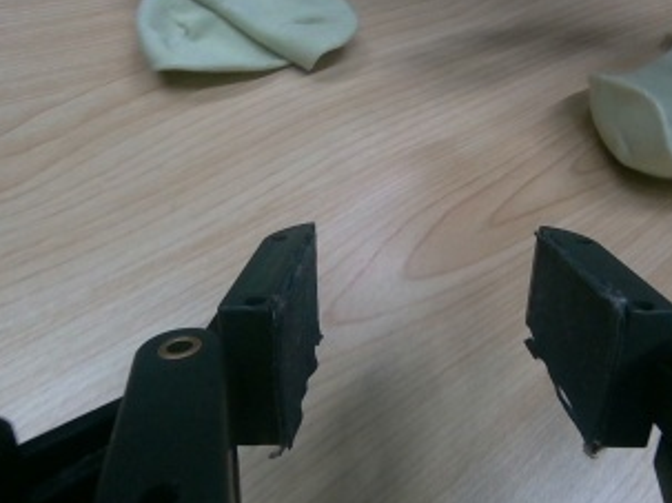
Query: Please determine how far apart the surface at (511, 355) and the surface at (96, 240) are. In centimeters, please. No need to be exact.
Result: 13
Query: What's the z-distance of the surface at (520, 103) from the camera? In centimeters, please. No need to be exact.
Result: 21
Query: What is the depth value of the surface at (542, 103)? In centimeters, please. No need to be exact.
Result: 21
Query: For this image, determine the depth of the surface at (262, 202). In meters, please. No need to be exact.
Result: 0.16
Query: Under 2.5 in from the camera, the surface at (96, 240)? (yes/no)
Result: no
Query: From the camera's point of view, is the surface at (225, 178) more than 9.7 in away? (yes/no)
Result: no
